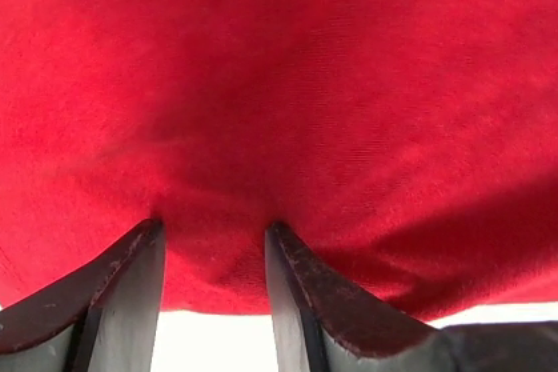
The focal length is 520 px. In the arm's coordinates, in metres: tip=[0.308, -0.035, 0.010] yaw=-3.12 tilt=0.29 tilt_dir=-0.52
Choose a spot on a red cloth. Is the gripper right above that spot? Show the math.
Red cloth: at (385, 48)
Where the gripper would land: (213, 229)
Error right in the picture: about 0.038 m
Error up in the picture: about 0.053 m
Picture right, in the arm's axes = (cos(yaw), sin(yaw)) = (cos(-3.12), sin(-3.12)) = (-1.000, -0.022)
Picture up, in the arm's axes = (-sin(yaw), cos(yaw)) = (0.022, -1.000)
Move = error right * picture right + error up * picture up = 0.038 * (-1.000, -0.022) + 0.053 * (0.022, -1.000) = (-0.037, -0.054) m
New position = tip + move = (0.308, -0.035) + (-0.037, -0.054) = (0.271, -0.089) m
Length of the move = sqrt((-0.037)^2 + (-0.054)^2) = 0.065 m
Lined up (within 0.02 m)? 0.065 >= 0.02, so no
